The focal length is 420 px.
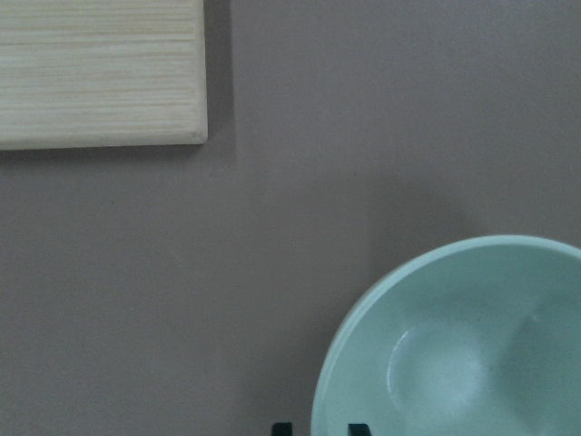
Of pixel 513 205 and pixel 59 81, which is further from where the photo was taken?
pixel 513 205

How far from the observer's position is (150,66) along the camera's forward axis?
0.178 metres

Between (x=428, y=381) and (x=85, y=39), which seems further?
(x=428, y=381)

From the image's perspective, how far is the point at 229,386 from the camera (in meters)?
0.195

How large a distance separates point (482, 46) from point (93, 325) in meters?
0.223

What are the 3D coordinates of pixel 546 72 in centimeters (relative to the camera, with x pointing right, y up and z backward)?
(12.2, 7.1, -20.1)

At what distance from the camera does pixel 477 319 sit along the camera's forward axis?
19.7 cm

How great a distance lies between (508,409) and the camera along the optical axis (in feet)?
0.648

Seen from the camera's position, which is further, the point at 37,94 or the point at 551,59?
the point at 551,59

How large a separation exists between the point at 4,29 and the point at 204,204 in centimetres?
11.0

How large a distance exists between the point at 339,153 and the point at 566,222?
114 mm

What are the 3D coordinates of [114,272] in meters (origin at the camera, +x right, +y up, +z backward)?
(-0.080, -0.024, -0.193)

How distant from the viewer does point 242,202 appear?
0.195 metres

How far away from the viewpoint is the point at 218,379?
0.195 metres

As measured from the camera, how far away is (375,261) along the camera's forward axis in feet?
0.650

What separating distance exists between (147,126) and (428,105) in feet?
0.420

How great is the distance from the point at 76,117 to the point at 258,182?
0.266 feet

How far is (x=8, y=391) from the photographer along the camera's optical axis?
19.1 centimetres

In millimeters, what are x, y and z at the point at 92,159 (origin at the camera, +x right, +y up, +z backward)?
(-91, 28, -192)

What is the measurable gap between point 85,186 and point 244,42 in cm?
9.8

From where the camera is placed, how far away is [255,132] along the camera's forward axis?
0.641 ft
